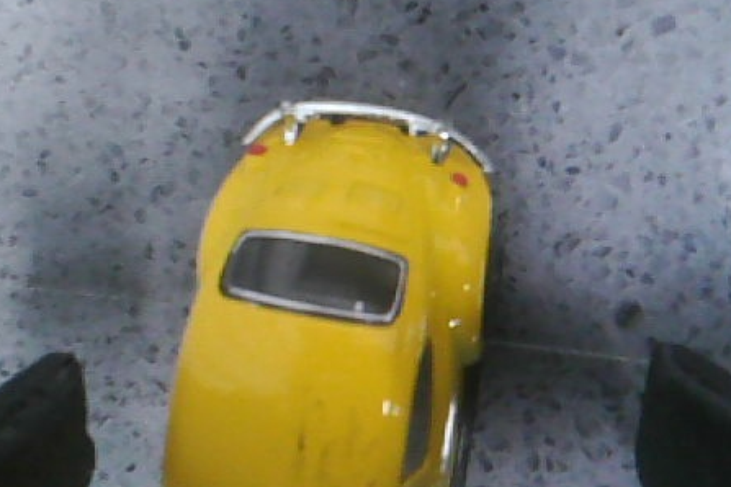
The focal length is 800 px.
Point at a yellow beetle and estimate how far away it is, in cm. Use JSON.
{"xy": [324, 414], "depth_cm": 9.9}
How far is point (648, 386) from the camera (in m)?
0.109
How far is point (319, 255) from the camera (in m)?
0.105
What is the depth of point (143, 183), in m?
0.148
